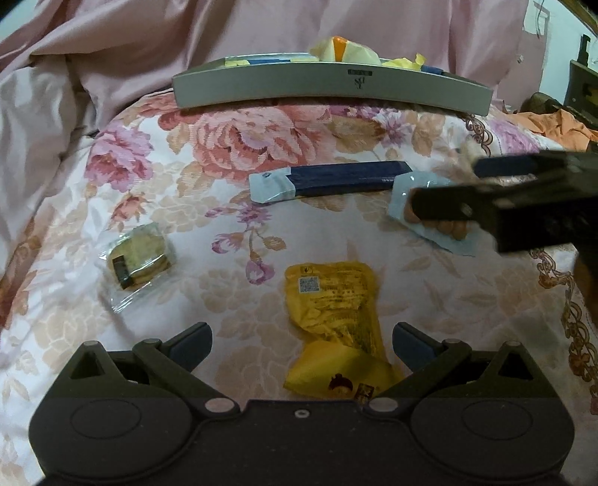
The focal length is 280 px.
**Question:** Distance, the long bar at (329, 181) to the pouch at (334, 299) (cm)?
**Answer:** 11.8

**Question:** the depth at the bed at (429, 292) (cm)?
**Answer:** 18.4

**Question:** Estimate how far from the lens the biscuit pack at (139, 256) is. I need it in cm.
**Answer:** 16.9

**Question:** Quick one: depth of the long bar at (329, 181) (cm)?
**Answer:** 24.2

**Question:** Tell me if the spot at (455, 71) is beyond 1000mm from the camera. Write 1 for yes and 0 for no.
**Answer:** 0

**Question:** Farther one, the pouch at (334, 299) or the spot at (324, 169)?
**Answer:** spot at (324, 169)

